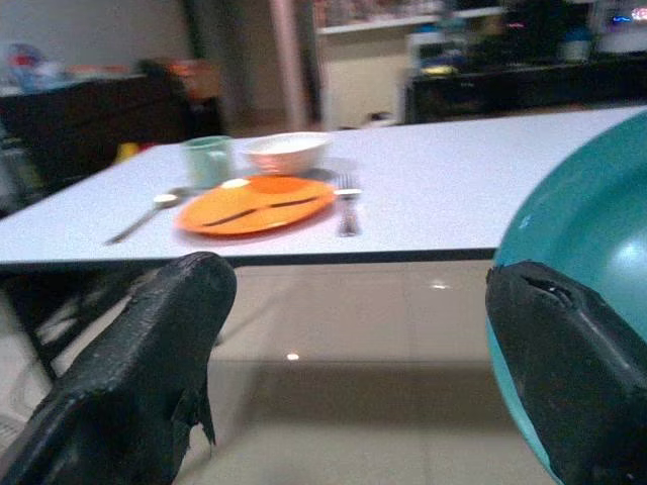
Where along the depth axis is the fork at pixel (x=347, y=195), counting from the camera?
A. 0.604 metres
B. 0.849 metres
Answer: A
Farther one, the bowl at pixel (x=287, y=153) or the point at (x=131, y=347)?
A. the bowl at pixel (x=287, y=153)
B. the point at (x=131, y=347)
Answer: A
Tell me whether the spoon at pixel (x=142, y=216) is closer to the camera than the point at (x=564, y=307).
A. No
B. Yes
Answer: A
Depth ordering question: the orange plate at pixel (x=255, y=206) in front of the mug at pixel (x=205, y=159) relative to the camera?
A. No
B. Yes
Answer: B
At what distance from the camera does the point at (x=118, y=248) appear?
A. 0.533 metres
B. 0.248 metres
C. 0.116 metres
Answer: A
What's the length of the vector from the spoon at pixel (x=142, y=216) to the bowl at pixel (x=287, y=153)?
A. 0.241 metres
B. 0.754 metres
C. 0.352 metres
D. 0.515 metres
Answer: A
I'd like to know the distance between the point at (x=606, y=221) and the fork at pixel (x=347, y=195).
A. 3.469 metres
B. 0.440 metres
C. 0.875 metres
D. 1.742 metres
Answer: B
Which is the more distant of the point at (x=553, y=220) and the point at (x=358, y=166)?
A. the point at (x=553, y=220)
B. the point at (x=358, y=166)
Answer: B
